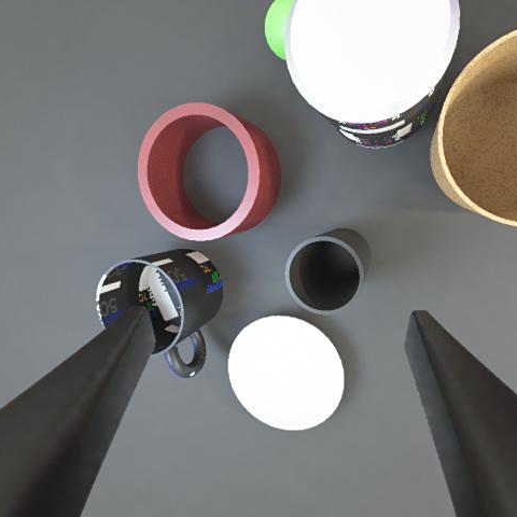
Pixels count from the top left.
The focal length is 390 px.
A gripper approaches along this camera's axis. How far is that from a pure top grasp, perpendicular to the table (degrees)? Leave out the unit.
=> 22
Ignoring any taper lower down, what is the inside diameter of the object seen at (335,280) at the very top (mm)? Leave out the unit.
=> 40
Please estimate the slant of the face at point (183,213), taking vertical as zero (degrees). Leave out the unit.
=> 0
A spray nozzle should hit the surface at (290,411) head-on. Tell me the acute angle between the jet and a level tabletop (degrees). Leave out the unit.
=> 38
